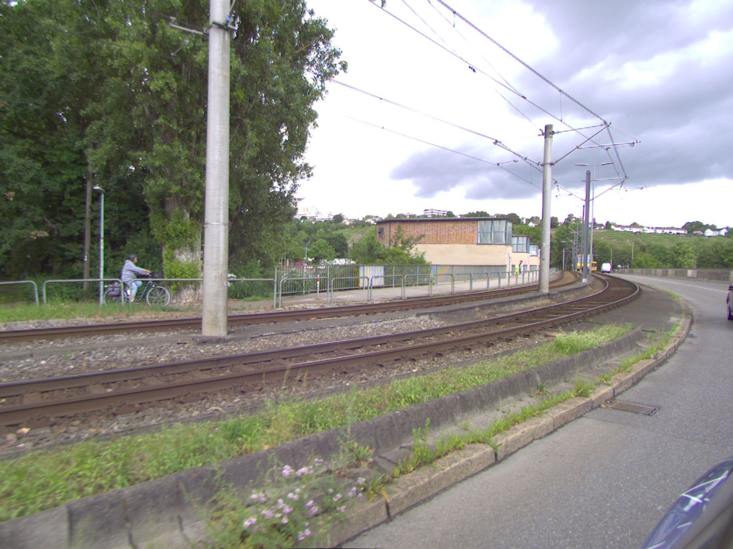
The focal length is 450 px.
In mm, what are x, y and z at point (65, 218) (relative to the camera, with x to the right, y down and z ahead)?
(-12284, -2195, 17650)

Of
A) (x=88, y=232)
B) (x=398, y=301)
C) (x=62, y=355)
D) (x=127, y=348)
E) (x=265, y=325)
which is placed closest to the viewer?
(x=62, y=355)

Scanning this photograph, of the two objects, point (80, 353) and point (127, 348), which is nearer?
point (80, 353)

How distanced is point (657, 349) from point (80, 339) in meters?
9.79

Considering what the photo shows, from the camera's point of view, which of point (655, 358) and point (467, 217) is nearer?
point (655, 358)

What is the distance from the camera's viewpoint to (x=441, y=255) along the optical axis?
46042 mm

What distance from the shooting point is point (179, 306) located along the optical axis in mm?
12642

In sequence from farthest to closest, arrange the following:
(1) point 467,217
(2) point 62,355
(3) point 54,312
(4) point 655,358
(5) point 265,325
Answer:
(1) point 467,217, (3) point 54,312, (5) point 265,325, (4) point 655,358, (2) point 62,355

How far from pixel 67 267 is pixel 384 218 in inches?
1336

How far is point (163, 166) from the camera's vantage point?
1448 centimetres

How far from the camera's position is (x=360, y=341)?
328 inches

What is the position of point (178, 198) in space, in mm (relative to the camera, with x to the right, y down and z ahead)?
(-6383, -2480, 14948)

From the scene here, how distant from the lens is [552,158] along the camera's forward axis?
19456 millimetres

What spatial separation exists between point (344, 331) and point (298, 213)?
53.3 feet

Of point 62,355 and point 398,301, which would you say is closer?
point 62,355

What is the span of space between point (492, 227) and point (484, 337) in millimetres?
37653

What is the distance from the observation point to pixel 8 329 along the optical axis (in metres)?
8.73

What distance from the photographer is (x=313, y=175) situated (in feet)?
76.6

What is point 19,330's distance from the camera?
8.44m

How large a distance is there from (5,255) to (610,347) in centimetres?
1974

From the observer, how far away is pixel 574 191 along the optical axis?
30259 mm

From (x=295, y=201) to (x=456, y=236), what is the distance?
24.6 m

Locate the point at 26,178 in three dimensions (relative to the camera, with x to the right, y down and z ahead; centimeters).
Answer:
(-1164, -317, 1471)
